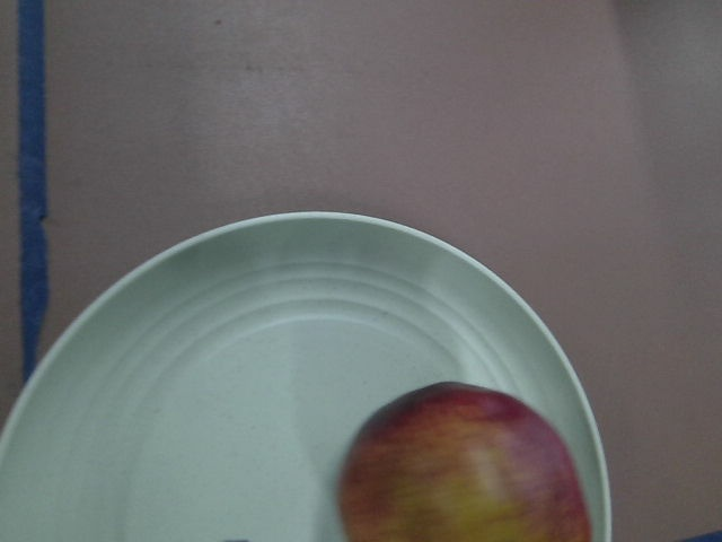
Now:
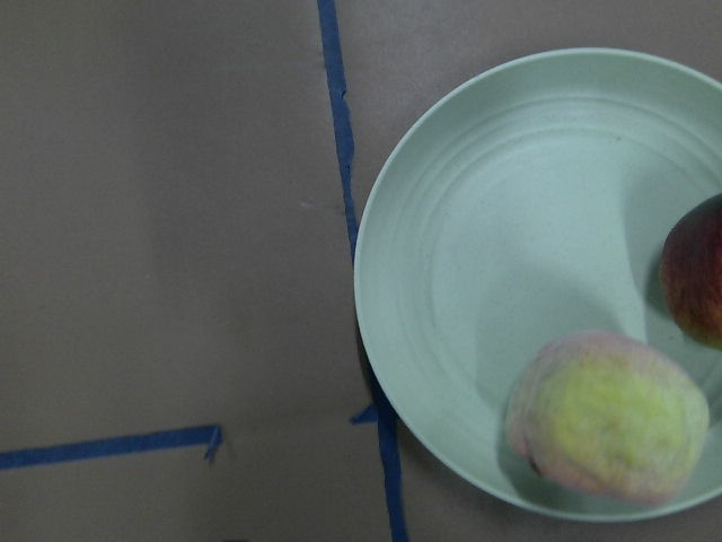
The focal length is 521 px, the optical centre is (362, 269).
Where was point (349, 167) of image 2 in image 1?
[34, 324]
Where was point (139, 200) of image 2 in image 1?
out of view
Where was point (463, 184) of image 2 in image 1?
[187, 364]
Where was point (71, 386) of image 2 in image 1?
out of view
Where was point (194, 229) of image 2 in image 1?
out of view
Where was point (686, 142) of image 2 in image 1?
[458, 329]
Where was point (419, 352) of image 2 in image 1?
out of view
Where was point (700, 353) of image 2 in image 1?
out of view
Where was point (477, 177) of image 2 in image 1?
[208, 355]
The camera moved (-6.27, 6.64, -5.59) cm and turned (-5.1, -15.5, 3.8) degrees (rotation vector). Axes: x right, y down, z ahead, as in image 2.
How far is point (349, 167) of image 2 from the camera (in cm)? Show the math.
In image 1: (34, 324)
Lens distortion: small
Without the rotation = (34, 324) rotated by (5.1, 15.5, -3.8) degrees = (209, 288)
Parallax in x = 209 - 349 = -140 px
Pixels from centre = 209 - 362 = -153 px
Depth = (focal length * move right - pixels from centre * move ahead) / parallax = (521 * (-6.27) - (-153) * (-5.59)) / (-140) = (-3266.67 - 855.27) / (-140) = -4121.94 / (-140) = 29.4 cm
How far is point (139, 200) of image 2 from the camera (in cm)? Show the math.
In image 1: out of view, so can't triangulate
Depth ~ 30.2 cm
